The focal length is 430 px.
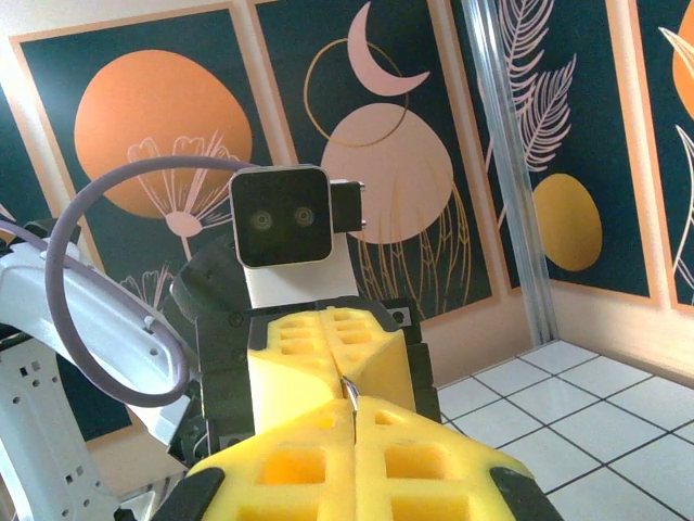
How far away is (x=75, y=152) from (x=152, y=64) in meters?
0.180

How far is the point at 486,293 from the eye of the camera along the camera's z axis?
85.8 cm

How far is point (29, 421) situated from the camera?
1.157 ft

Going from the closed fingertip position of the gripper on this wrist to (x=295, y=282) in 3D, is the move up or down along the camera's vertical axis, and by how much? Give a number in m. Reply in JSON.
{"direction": "up", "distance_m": 0.026}

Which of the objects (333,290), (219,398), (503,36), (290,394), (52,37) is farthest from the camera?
(503,36)

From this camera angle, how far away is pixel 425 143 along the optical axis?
79.9 centimetres

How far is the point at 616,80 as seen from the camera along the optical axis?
0.592 m

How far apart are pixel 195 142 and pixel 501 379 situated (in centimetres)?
65.7

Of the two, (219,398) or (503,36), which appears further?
(503,36)

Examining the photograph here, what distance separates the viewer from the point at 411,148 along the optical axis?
2.600 feet

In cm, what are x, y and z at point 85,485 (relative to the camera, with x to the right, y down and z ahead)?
(-23.7, 20.0, 38.4)

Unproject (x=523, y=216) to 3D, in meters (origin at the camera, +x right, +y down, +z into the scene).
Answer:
(0.345, -0.095, 0.836)

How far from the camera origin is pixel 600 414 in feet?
1.937

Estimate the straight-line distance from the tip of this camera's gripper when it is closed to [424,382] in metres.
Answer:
0.106

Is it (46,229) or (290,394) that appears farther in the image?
(46,229)

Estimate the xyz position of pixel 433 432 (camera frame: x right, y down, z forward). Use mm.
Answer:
(15, 29, 73)

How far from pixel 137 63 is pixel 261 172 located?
2.047 ft

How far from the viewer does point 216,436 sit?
179 millimetres

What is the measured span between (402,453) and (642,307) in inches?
29.31

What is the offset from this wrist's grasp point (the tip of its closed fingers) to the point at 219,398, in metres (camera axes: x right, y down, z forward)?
(-0.055, 0.021, 0.085)

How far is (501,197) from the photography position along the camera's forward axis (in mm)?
846

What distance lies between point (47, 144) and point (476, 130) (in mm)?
728

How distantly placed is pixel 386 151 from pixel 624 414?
0.550 m

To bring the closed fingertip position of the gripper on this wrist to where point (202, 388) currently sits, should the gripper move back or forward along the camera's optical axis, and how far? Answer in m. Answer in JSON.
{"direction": "forward", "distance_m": 0.083}

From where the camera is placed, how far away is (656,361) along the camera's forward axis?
0.662 metres

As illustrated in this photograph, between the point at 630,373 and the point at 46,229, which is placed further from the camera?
the point at 630,373

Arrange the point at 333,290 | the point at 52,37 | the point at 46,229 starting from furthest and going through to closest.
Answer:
the point at 52,37 > the point at 46,229 > the point at 333,290
